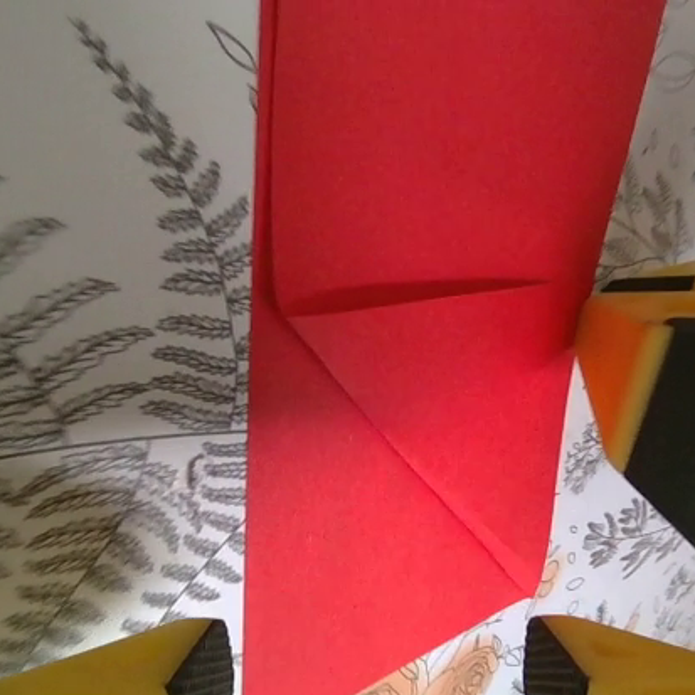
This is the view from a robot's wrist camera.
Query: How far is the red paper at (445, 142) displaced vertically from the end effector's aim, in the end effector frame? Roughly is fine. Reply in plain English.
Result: It's 63 millimeters up.
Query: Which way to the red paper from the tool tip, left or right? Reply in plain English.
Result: Right, I think.
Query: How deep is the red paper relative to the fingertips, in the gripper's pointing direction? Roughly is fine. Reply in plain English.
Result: About 52 millimeters.
